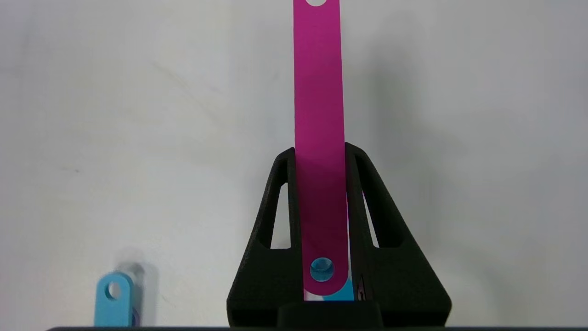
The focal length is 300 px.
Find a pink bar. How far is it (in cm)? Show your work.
Pixel: (319, 129)
Opposite edges: (295, 148), (344, 146)
Size in the image = √((344 - 295)² + (148 - 146)²) = 49 px
Actual size ≈ 1.9 cm
Distance from the camera = focal length × actual size / size in the image = 300 × 1.9 / 49 = 11.6 cm
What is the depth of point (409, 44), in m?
0.19
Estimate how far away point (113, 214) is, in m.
0.19
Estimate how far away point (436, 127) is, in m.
0.18
